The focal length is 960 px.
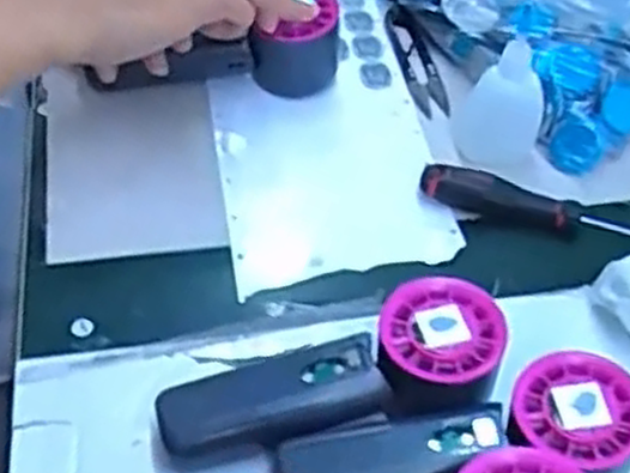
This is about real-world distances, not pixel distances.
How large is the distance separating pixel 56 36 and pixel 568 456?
13.94 inches

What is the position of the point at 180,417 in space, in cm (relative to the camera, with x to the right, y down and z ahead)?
(-5.9, 7.9, 42.4)

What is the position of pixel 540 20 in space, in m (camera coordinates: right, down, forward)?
(0.143, -0.136, 0.604)

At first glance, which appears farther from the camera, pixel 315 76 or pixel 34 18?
pixel 315 76

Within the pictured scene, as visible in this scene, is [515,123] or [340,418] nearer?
[340,418]

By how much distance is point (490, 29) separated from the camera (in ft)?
2.025

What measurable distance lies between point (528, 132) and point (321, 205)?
0.142m

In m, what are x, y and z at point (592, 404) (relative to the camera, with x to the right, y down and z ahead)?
(0.117, 0.071, 0.402)

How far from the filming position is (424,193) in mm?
552

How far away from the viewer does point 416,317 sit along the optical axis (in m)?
0.433

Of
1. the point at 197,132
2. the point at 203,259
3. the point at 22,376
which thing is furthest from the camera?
the point at 197,132

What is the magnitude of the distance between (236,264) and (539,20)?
252mm

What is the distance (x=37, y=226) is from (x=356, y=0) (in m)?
0.289

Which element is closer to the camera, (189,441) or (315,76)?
(189,441)

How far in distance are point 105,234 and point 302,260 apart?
0.109 meters

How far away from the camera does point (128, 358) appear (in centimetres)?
47.8

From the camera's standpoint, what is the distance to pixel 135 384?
1.534ft

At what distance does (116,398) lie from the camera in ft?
1.516

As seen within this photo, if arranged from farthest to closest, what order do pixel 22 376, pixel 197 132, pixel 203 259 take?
pixel 197 132 > pixel 203 259 > pixel 22 376

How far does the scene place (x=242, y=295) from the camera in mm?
505

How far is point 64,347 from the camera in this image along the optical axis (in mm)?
477

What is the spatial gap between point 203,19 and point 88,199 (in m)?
0.123

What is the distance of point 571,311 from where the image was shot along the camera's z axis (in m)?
0.510
